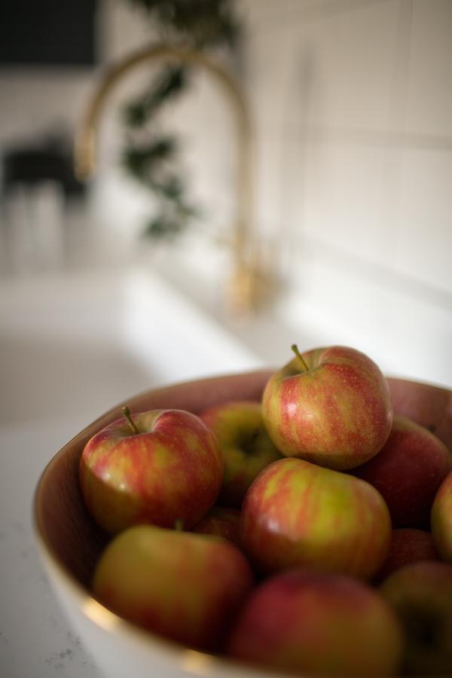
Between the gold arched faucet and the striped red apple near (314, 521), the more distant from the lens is the gold arched faucet.
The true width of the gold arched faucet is 22.1 cm.
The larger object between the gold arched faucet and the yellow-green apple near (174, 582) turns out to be the gold arched faucet.
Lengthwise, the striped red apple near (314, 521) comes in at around 7.8 cm.
